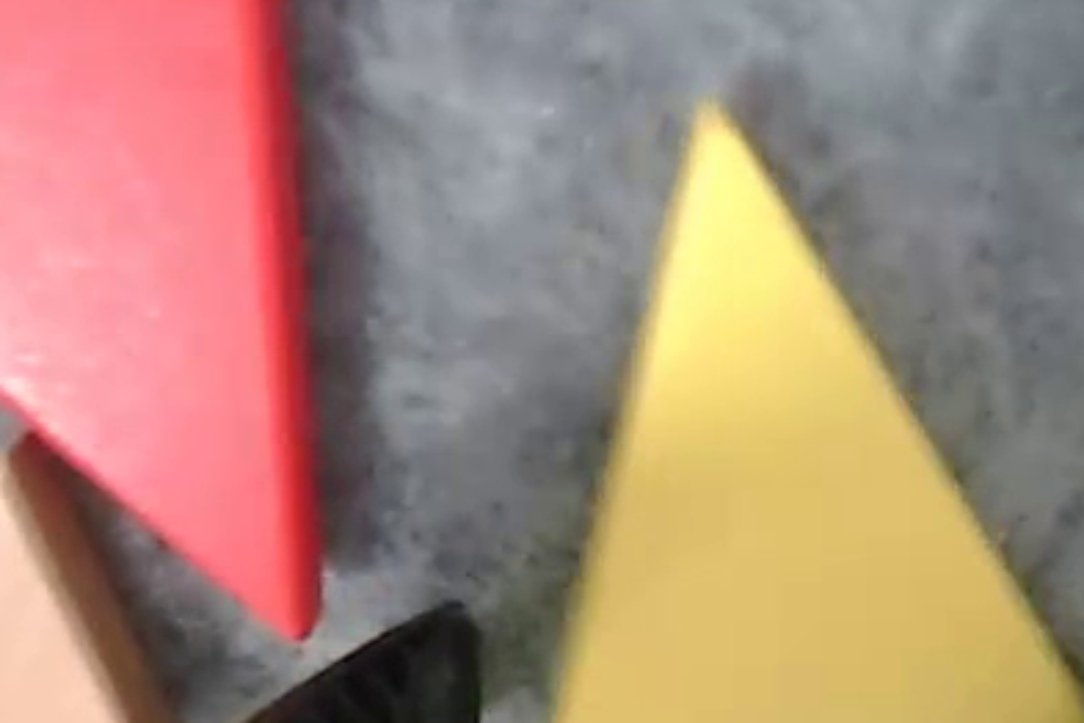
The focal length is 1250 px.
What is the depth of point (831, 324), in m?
0.099
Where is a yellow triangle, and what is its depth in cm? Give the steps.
Pixel: (812, 680)
Endpoints: (582, 578), (1079, 694)
Size in the image = sqrt((1079 - 582)^2 + (694 - 578)^2) = 510 px
Actual size: about 4.6 cm
Distance from the camera = focal length * actual size / size in the image = 1250 * 4.6 / 510 = 11.3 cm
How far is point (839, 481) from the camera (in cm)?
10.4
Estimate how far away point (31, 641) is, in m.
0.107
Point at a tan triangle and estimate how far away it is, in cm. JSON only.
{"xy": [26, 713], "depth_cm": 11.0}
